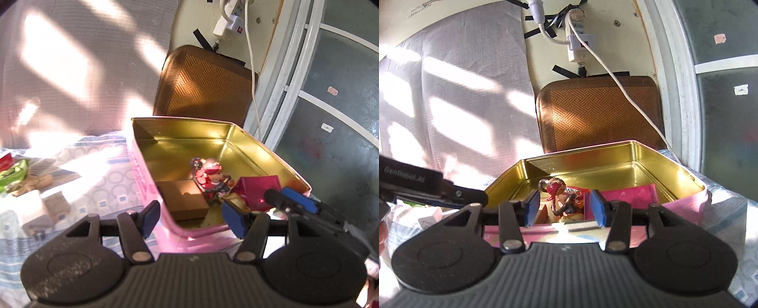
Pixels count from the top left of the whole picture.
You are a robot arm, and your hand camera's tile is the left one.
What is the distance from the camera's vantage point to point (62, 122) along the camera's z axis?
0.293m

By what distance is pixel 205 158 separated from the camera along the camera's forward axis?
0.446 meters

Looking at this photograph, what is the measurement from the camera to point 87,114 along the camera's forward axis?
0.323 meters

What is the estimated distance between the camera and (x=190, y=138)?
0.485 m

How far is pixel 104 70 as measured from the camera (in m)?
0.289

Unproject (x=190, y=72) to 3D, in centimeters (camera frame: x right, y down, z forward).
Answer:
(-0.9, -21.7, 38.5)

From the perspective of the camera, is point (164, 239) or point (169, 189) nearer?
point (164, 239)

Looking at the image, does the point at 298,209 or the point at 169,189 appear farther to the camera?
the point at 169,189

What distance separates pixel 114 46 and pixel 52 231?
340 mm

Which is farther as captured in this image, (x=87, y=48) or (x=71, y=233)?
(x=87, y=48)

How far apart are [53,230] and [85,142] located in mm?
216

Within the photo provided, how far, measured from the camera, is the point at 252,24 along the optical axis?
0.410 m

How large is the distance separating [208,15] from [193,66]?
15.3 centimetres

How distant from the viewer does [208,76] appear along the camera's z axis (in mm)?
418

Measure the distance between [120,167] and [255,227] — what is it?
29.9cm

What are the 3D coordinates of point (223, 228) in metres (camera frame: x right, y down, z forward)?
(0.032, 0.069, 0.176)

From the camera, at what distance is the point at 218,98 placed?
0.488 metres
